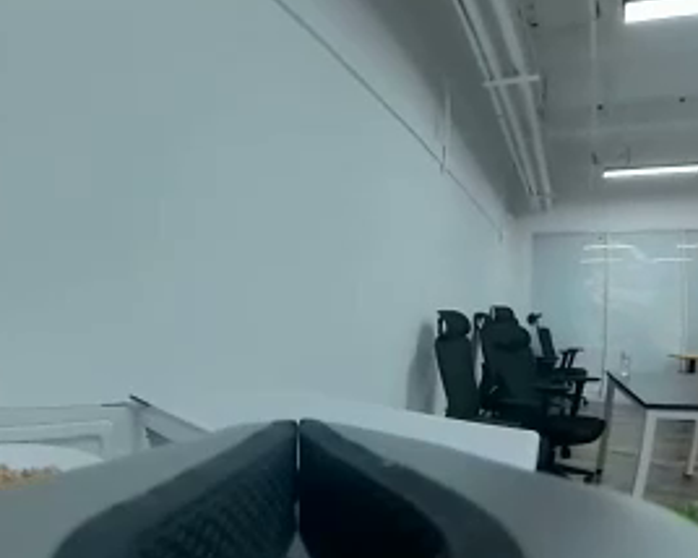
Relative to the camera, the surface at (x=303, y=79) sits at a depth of 49.7 in.
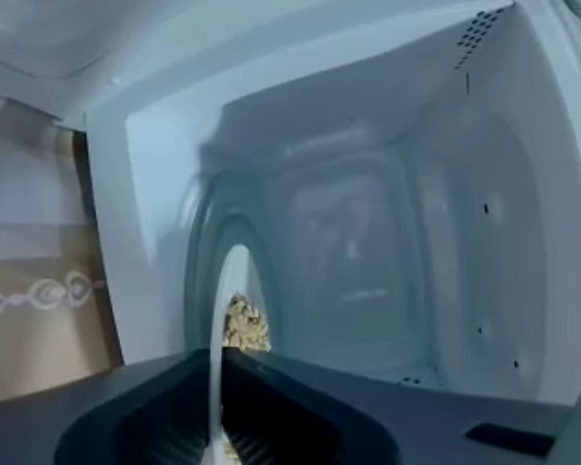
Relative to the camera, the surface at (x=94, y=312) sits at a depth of 4.5 in.
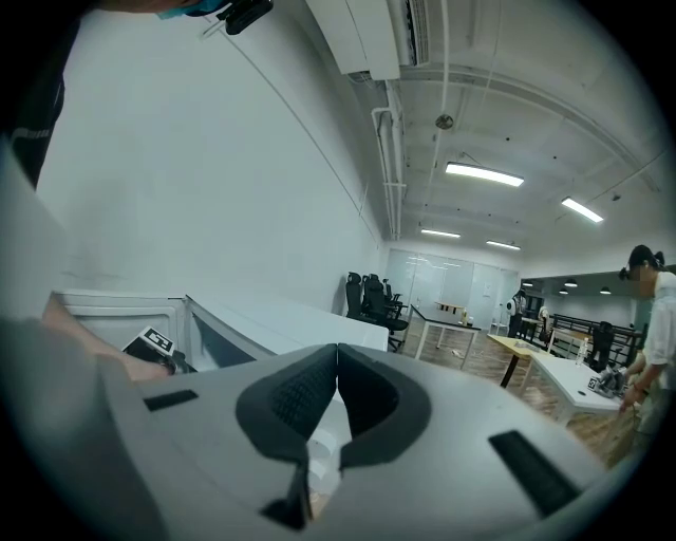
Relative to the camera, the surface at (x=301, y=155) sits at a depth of 40.3 in.
